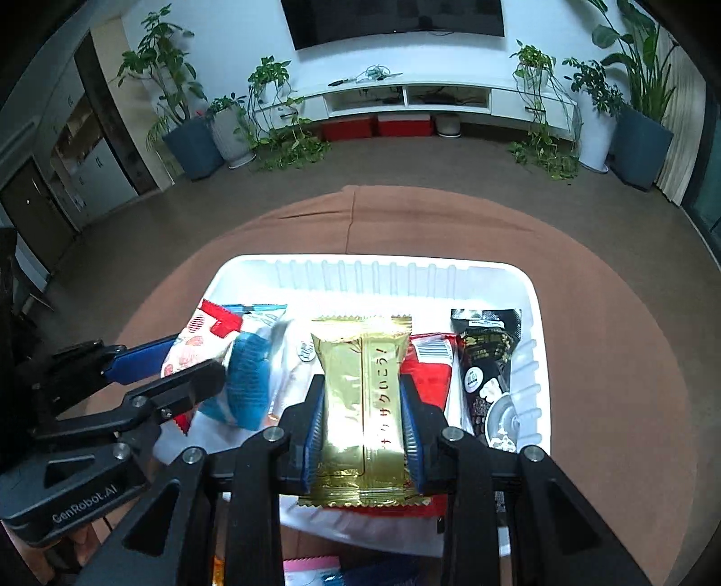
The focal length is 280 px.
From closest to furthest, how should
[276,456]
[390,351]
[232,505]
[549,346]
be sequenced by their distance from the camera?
[232,505]
[276,456]
[390,351]
[549,346]

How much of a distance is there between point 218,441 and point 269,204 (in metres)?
1.386

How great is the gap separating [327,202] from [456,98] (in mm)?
1658

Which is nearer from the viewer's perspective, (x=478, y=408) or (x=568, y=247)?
(x=478, y=408)

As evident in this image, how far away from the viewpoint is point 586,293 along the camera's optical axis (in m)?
0.197

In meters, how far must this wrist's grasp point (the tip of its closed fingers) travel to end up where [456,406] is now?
0.072

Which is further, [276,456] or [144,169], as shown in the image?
[144,169]

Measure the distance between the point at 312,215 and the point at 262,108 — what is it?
178.1 cm

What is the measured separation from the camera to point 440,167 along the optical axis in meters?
1.248

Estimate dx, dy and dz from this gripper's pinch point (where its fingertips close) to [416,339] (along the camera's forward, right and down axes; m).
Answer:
(0.058, 0.037, -0.018)

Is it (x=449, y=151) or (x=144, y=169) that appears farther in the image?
(x=144, y=169)

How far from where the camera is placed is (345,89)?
1.260 m

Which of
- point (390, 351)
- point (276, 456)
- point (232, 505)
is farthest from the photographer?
point (390, 351)

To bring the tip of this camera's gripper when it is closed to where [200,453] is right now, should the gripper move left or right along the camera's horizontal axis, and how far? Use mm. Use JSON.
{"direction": "left", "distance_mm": 47}

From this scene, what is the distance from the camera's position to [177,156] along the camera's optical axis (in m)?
1.666

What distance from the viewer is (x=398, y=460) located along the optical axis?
8.4 cm

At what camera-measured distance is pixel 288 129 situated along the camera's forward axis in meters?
1.509

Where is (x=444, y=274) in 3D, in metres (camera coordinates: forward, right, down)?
(0.208, 0.065, -0.030)

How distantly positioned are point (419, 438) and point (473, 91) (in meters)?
1.933

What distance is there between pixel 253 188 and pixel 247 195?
3.20 inches

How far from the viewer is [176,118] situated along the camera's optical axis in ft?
4.896

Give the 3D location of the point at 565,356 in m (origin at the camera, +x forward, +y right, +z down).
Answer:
(0.171, 0.160, 0.034)

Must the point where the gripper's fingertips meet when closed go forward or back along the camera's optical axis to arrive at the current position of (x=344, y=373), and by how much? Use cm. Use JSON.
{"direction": "back", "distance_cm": 2.3}

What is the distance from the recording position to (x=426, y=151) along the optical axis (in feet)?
4.518

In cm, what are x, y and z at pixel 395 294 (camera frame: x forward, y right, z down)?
(22.9, 2.9, -1.6)

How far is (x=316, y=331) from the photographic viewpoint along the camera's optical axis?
0.122m

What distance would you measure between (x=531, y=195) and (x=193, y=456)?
1402 millimetres
